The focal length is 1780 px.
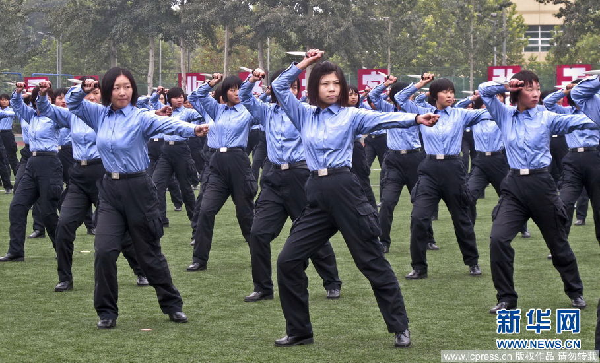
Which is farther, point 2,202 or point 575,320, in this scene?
point 2,202

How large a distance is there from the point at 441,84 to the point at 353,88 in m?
7.18

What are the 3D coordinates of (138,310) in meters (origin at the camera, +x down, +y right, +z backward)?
(1.11, -1.39, -15.32)

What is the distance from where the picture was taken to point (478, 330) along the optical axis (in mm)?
13643

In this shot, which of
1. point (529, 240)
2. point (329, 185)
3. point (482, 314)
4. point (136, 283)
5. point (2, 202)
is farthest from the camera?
point (2, 202)

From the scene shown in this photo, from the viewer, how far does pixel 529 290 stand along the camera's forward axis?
16855 millimetres

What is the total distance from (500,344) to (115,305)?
3.20 m

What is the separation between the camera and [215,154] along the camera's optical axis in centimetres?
1948

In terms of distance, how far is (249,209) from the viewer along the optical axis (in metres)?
19.2

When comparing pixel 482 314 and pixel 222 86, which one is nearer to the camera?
pixel 482 314

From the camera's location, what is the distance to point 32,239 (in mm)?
24179

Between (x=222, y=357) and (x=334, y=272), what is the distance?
14.5 feet

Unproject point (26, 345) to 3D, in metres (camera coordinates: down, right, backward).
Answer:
(1.19, -1.98, -12.95)

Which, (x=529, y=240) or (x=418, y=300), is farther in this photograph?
(x=529, y=240)

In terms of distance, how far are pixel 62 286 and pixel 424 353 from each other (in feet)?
19.0

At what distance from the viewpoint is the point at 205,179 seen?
22.7m

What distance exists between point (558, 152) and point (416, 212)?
10.4 meters

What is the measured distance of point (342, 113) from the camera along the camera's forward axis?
12680mm

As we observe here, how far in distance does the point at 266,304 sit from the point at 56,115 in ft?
8.90

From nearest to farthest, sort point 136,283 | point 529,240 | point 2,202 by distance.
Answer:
point 136,283
point 529,240
point 2,202

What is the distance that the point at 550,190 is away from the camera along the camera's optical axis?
1458 cm

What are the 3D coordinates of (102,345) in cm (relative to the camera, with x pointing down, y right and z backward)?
(118, -143, -1289)

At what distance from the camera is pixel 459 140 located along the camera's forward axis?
59.7 ft
